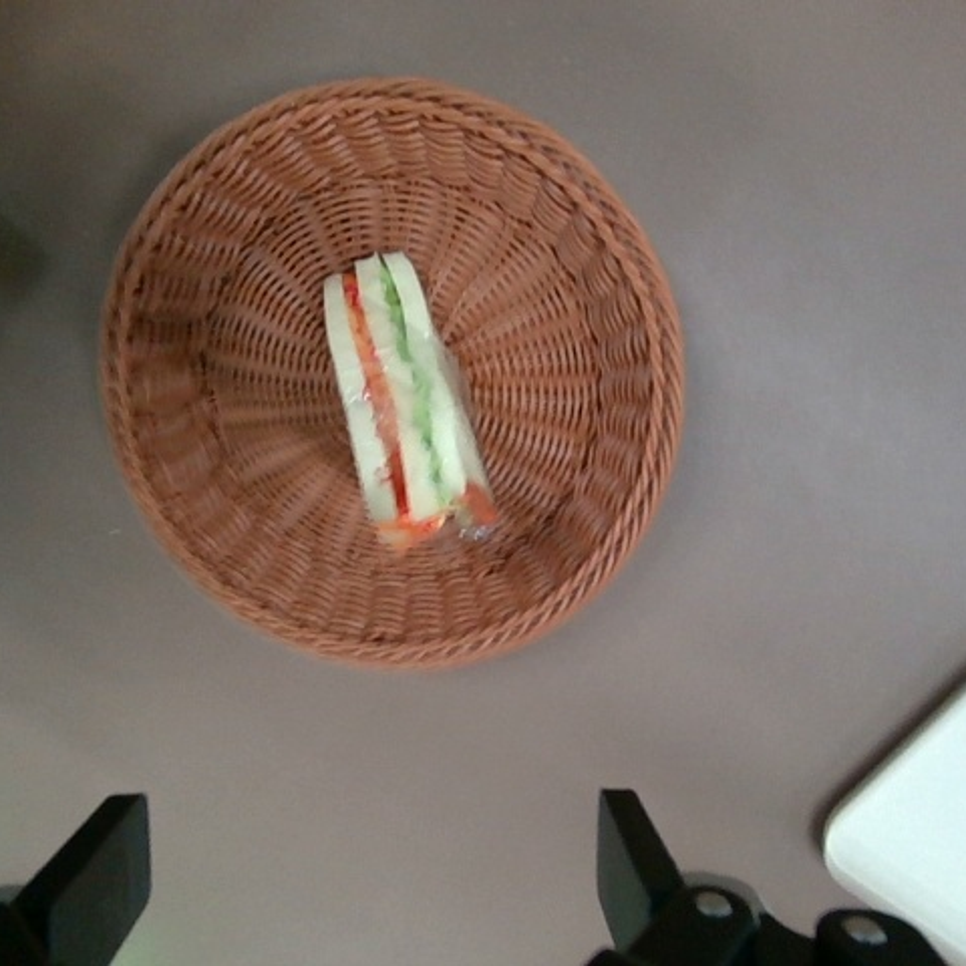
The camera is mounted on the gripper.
> Would the basket located at [218, 363] sit on the right once the photo is rotated through 180 degrees?
1. no 2. yes
2.
> If a claw at its widest opening fit the sandwich located at [405, 403] with no room to spare, could it pick up the basket located at [218, 363]?
1. no 2. yes
1.
> If the ratio of the length of the sandwich located at [405, 403] to the length of the basket located at [218, 363] were reported as less than 1, would that be an error?
1. yes 2. no
2.
> When adding a border on one side to centre the basket located at [218, 363], which side gets the border, left or right?
1. left 2. right
1.
